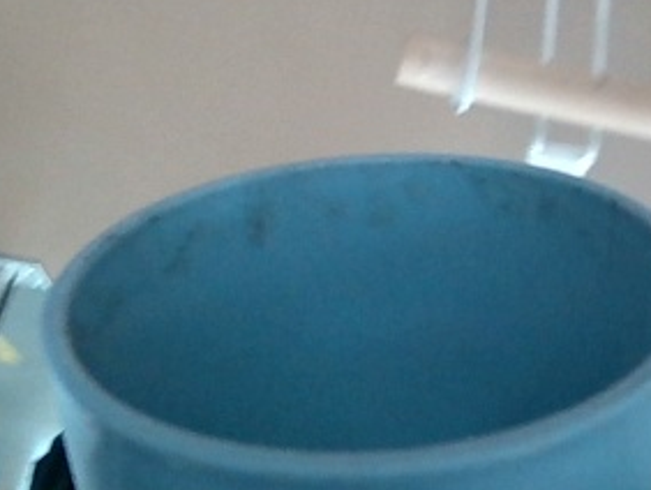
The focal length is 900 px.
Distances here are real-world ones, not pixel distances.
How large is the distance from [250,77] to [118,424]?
0.47 m

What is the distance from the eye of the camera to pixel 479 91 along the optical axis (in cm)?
22.4

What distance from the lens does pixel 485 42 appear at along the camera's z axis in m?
0.47

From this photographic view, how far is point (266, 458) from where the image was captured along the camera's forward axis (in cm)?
8.7

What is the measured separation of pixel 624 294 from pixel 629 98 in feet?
0.35

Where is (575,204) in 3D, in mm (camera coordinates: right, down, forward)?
(38, -6, 132)

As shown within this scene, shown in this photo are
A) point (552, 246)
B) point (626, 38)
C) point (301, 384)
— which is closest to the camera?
point (552, 246)

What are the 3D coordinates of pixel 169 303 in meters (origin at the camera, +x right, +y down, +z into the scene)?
(-0.023, 0.009, 0.141)

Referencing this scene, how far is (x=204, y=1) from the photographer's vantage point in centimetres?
49.8

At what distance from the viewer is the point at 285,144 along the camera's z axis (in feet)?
2.02

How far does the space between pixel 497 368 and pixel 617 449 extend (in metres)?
0.06

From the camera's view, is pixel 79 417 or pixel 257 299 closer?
pixel 79 417

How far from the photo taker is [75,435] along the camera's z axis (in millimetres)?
102

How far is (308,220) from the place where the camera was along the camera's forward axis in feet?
0.49

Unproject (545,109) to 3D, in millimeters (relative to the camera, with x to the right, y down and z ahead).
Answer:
(57, -35, 224)

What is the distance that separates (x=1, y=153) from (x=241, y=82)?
250 mm

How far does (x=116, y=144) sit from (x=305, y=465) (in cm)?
60.4

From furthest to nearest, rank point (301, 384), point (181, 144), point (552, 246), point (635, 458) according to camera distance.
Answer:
point (181, 144), point (301, 384), point (552, 246), point (635, 458)

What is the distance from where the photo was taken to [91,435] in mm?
98

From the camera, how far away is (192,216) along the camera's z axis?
5.54 inches

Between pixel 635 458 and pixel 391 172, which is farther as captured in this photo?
pixel 391 172

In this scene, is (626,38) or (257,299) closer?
(257,299)

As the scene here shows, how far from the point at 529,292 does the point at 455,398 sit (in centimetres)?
2.6
